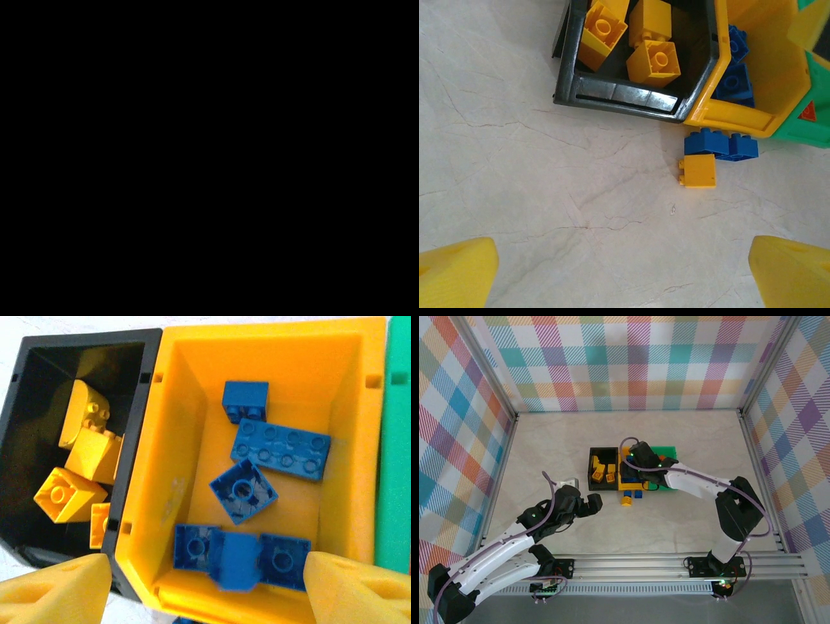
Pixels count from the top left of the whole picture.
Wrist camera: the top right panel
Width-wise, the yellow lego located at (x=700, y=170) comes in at 30mm.
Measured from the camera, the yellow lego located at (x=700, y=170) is 242mm away.
